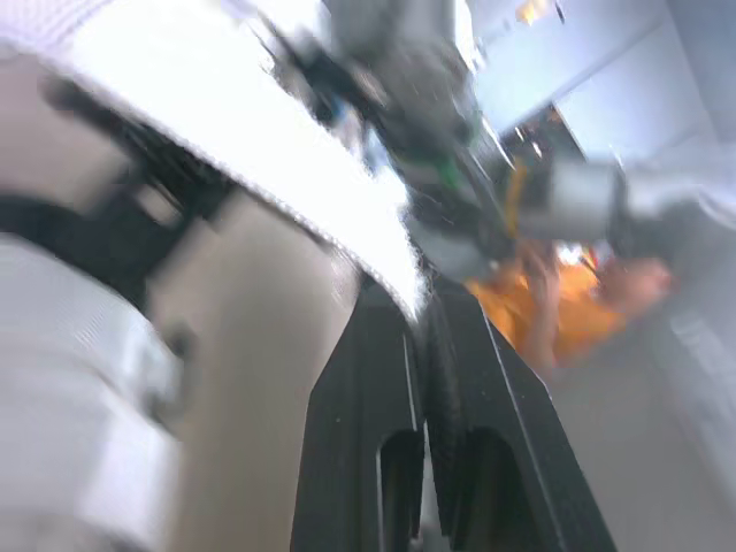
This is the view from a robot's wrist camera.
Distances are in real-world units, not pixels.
The segment joining the spot at pixel (403, 33) and the spot at pixel (703, 224) has a length of 21.3 cm.
Measured in 3D, the distance from the spot at pixel (451, 344) to the spot at pixel (545, 201) is 27.4 cm.
From the camera's viewpoint, the closer of the spot at pixel (505, 185) and the spot at pixel (405, 293) is the spot at pixel (405, 293).
